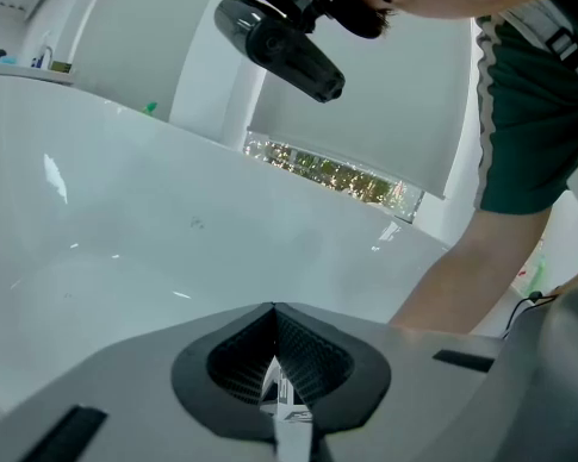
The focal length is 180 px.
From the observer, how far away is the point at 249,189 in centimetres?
39.5

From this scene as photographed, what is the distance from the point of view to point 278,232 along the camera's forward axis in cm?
41.5

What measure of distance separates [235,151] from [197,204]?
0.160 metres

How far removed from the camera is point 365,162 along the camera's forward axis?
569 millimetres

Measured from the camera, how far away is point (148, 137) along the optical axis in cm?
37.2

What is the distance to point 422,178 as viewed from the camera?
22.12 inches

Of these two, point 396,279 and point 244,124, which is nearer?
point 396,279

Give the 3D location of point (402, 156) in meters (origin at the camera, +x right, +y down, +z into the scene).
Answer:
(0.396, -0.250, 0.545)

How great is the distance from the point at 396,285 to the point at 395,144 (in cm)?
45.0

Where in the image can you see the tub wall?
[67,233]

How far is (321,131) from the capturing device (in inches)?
21.40

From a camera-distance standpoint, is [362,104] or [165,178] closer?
[165,178]

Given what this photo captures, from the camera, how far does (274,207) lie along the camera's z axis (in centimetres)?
40.3

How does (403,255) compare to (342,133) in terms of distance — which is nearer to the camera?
(403,255)

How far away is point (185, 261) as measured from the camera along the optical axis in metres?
0.433

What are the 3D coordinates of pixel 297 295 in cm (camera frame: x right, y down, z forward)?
(2.3, 16.5, 44.8)

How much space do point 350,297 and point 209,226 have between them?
40.3 centimetres

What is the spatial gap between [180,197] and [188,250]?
14.2cm
